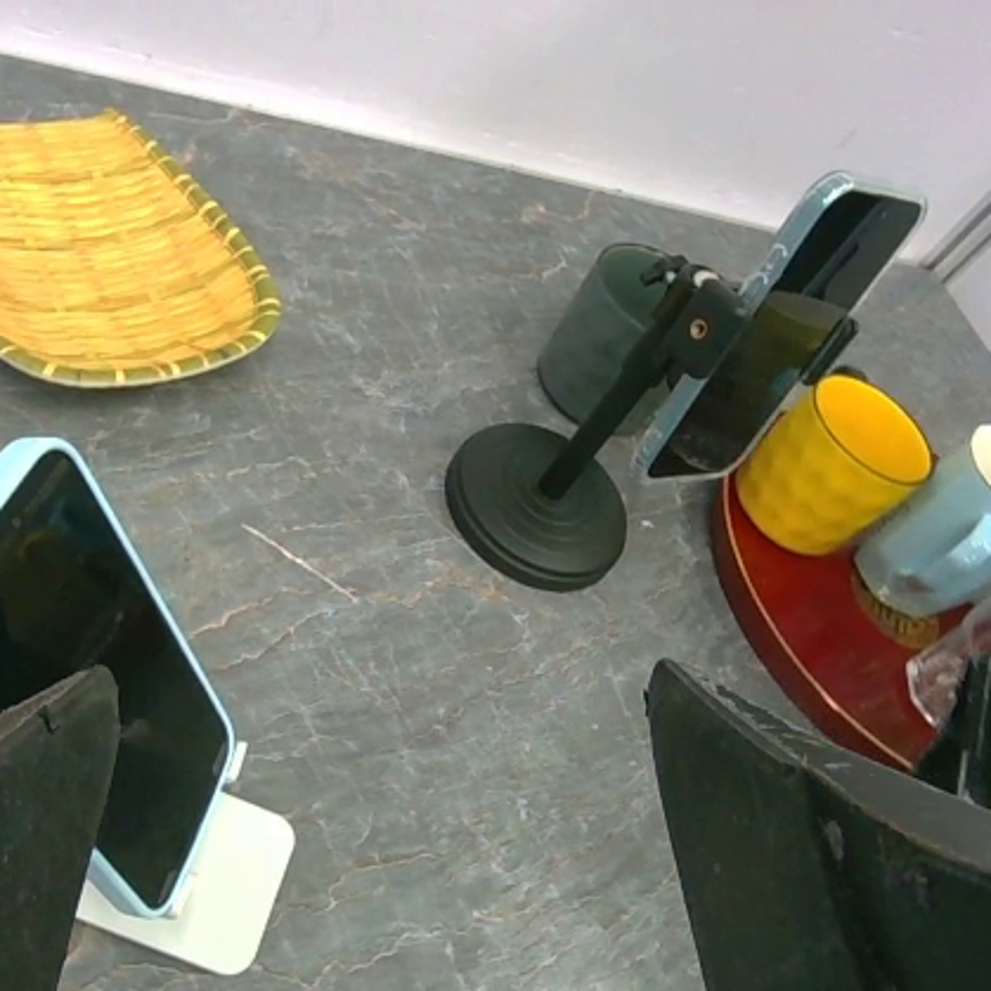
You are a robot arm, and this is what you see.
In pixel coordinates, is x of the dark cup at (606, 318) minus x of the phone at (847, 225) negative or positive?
Negative.
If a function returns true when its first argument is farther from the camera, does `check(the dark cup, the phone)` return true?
Yes.
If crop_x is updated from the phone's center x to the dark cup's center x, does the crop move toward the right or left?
Left.
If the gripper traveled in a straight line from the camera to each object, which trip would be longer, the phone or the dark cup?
The dark cup.
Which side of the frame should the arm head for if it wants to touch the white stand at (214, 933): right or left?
Left.
